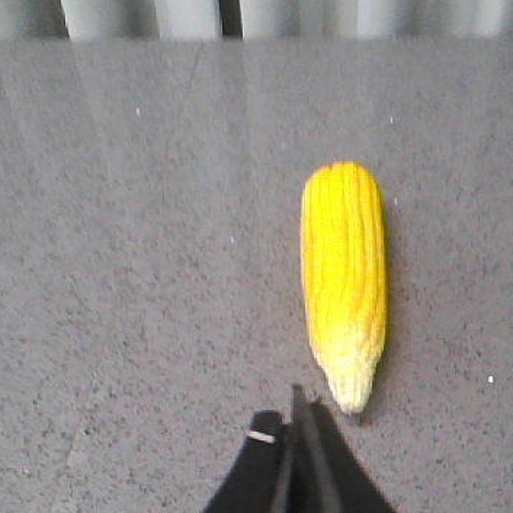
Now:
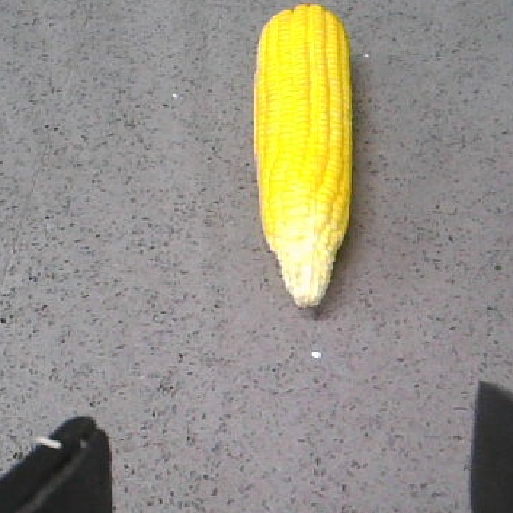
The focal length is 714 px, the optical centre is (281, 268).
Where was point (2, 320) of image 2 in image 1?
[86, 432]
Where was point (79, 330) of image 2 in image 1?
[152, 439]
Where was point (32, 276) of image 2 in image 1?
[112, 394]
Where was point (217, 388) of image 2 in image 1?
hidden
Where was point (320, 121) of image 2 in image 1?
[357, 254]
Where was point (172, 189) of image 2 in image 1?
[230, 317]
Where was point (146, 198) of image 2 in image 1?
[208, 325]
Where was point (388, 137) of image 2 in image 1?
[418, 268]
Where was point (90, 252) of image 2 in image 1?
[162, 371]
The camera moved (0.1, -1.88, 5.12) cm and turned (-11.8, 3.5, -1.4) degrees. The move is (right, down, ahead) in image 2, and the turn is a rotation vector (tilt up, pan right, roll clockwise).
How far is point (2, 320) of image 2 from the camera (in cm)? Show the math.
Same point in image 1: (86, 432)
Lens distortion: small
With the camera's turn undone = (86, 432) rotated by (11.8, -3.5, 1.4) degrees = (41, 278)
Parallax in y = 278 - 320 = -42 px
Pixels from centre = 278 - 268 = 10 px
Depth = (focal length * move down - pixels from centre * move ahead) / parallax = (714 * (-1.88) - 10 * 5.12) / (-42) = (-1342.32 - 51.2) / (-42) = -1393.52 / (-42) = 33.2 cm
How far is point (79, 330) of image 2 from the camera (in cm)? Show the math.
Same point in image 1: (152, 439)
Lens distortion: small
With the camera's turn undone = (152, 439) rotated by (11.8, -3.5, 1.4) degrees = (108, 286)
Parallax in y = 286 - 330 = -44 px
Pixels from centre = 286 - 268 = 18 px
Depth = (focal length * move down - pixels from centre * move ahead) / parallax = (714 * (-1.88) - 18 * 5.12) / (-44) = (-1342.32 - 92.16) / (-44) = -1434.48 / (-44) = 32.6 cm
